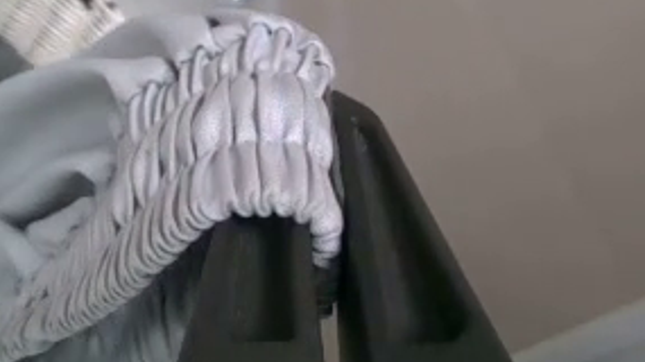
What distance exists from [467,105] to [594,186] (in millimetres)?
213

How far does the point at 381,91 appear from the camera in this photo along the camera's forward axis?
45.36 inches

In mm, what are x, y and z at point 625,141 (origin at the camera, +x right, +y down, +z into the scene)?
(358, -49, 906)

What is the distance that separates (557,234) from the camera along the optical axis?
94.9 centimetres

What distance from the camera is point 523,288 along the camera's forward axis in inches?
38.35

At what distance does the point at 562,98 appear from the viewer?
3.158 feet

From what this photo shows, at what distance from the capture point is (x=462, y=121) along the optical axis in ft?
3.46

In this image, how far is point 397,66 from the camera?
1.14 m

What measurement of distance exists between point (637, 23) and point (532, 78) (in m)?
0.14

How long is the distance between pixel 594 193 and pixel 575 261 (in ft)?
0.28

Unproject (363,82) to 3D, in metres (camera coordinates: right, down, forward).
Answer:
(0.062, -0.159, 1.177)

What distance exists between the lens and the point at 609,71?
3.037 feet

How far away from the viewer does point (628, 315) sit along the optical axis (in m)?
0.89

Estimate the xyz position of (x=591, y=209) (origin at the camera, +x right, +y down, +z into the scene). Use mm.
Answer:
(323, 33, 925)

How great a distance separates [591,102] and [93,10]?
2.012 feet

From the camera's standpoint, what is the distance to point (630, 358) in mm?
900
